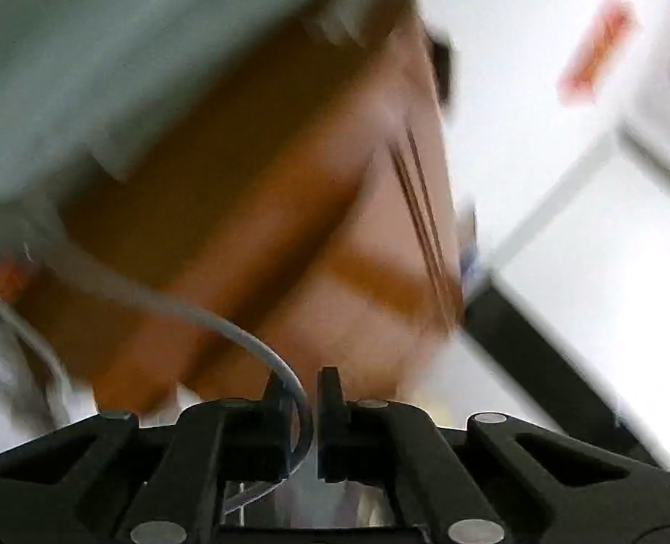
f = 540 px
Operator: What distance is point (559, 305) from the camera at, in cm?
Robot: 227cm
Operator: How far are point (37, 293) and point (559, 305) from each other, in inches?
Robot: 86in
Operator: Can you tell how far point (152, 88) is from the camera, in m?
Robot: 0.47m
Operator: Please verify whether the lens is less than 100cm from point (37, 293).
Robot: yes
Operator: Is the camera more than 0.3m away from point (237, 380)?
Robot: yes
